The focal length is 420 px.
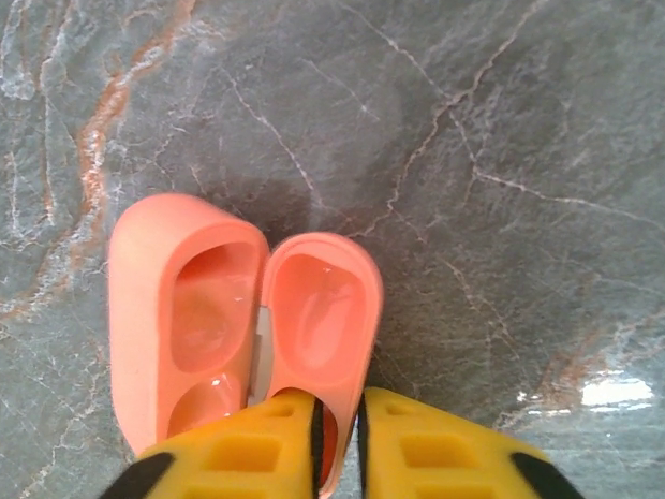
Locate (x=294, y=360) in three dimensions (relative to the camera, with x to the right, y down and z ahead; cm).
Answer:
(-0.7, 2.1, 7.9)

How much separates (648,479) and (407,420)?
52mm

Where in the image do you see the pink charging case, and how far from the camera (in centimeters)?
[245, 327], 8.0 centimeters

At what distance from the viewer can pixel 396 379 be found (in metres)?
0.091

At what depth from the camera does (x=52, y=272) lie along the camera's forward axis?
0.112 metres

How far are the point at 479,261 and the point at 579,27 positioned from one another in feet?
0.134

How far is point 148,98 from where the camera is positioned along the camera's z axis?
0.291 ft

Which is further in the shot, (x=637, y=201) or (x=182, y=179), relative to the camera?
(x=182, y=179)

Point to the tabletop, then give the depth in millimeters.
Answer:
(507, 156), 72 millimeters

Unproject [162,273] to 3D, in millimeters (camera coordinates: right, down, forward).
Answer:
(-27, 4, 68)

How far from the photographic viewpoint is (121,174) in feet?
0.316

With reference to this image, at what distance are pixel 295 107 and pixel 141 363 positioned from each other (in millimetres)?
54

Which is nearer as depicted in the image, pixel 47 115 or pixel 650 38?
pixel 650 38

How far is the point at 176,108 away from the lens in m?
0.088

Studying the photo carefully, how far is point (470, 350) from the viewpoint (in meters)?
0.084

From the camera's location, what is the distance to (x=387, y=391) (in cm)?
8.7

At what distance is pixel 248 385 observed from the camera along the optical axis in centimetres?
8.4

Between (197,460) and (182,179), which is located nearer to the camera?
(197,460)

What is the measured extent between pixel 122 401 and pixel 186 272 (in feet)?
0.098
